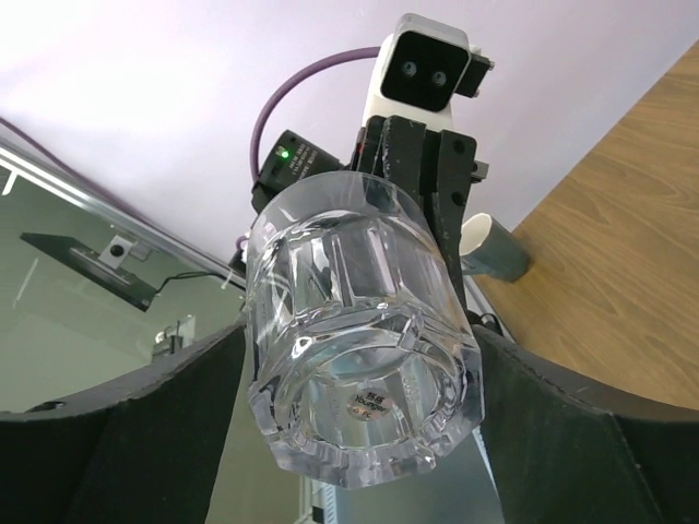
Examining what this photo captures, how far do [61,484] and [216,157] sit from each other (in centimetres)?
73.7

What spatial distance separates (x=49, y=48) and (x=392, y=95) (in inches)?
26.05

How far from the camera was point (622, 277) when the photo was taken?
55.3 cm

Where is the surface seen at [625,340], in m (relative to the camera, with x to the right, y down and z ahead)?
(0.334, 0.077, 0.506)

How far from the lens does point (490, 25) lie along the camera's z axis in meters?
0.669

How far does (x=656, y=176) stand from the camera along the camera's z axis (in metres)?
0.588

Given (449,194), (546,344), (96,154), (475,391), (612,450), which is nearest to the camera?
(612,450)

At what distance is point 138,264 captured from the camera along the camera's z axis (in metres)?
0.815

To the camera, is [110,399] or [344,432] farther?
[344,432]

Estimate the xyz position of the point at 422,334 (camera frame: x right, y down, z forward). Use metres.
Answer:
(0.018, 0.014, 0.104)

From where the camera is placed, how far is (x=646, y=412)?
7.1 cm

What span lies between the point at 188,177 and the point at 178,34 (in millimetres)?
227

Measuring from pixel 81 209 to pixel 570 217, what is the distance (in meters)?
0.862

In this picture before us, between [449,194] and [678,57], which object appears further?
[678,57]

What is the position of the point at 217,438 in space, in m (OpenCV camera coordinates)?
(-0.037, 0.046, 0.120)

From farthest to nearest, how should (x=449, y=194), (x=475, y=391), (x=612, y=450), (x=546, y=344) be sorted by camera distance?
(x=546, y=344)
(x=449, y=194)
(x=475, y=391)
(x=612, y=450)

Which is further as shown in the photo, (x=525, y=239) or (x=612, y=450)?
(x=525, y=239)

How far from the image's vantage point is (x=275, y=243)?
0.135m

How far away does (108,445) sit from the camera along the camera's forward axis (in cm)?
7.3

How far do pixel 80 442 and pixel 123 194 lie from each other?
79.9 centimetres

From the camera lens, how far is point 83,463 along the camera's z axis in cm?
6.7

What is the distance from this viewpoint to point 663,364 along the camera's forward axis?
458mm

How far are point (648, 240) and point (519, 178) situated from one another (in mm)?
301
